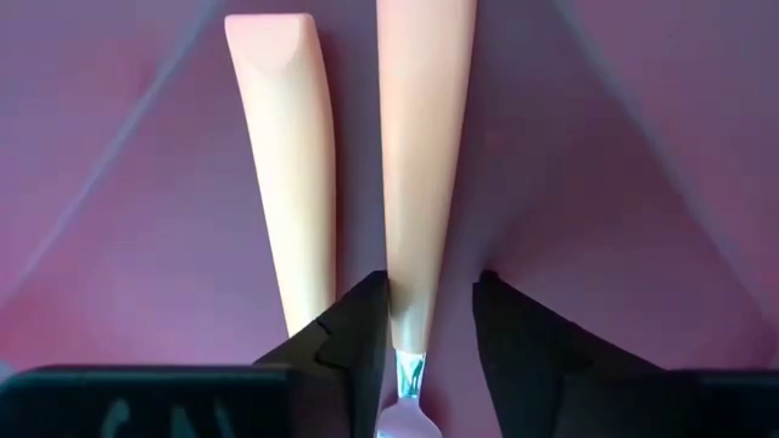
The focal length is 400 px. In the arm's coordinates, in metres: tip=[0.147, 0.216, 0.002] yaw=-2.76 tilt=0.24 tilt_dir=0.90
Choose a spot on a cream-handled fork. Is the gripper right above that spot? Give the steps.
Cream-handled fork: pixel (420, 172)
Where the gripper would land: (429, 287)
Gap right in the picture ≈ -0.004 m
Gap up in the picture ≈ 0.034 m
Picture right, in the arm's axes = (cos(yaw), sin(yaw)) = (cos(-2.76), sin(-2.76)) = (-0.928, -0.372)
Picture up, in the arm's axes = (-sin(yaw), cos(yaw)) = (0.372, -0.928)
Move = gap right × picture right + gap up × picture up = -0.004 × (-0.928, -0.372) + 0.034 × (0.372, -0.928) = (0.016, -0.030) m
Target = tip + move = (0.147, 0.216) + (0.016, -0.030) = (0.163, 0.186) m
Length of the move = √(0.016² + (-0.030)²) = 0.034 m
Lined up (within 0.02 m)? 0.034 ≥ 0.02, so no
